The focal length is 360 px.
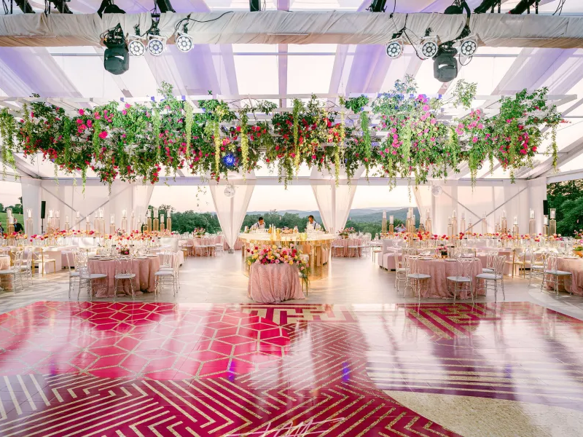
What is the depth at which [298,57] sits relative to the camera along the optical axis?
715 centimetres

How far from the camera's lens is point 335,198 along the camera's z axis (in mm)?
14312

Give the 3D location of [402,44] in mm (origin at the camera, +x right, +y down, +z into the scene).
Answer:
(1281, -2018, 4231)

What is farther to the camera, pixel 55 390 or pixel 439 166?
pixel 439 166

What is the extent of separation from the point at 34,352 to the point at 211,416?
2.55m

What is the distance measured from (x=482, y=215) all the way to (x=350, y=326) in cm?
1157

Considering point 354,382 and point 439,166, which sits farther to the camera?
point 439,166

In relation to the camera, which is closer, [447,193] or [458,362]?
[458,362]

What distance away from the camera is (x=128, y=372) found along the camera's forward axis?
350cm

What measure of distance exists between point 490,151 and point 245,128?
4342 millimetres

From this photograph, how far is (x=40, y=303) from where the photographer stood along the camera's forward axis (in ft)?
20.2

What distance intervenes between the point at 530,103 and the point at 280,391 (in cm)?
601

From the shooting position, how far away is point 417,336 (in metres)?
4.59

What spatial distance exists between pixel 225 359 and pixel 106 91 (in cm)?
687

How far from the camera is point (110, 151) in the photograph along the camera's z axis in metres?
6.60

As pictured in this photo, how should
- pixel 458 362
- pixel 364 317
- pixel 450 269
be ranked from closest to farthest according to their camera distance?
pixel 458 362 < pixel 364 317 < pixel 450 269

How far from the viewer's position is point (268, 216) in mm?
17371

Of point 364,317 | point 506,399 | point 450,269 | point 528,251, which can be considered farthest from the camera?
point 528,251

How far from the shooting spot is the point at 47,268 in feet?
30.7

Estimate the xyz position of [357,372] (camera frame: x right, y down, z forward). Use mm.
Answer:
(639, 1500, 3553)

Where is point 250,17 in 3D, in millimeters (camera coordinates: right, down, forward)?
(-460, -2227, 4022)

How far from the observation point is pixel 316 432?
2592 mm

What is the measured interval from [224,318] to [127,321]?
1379 mm
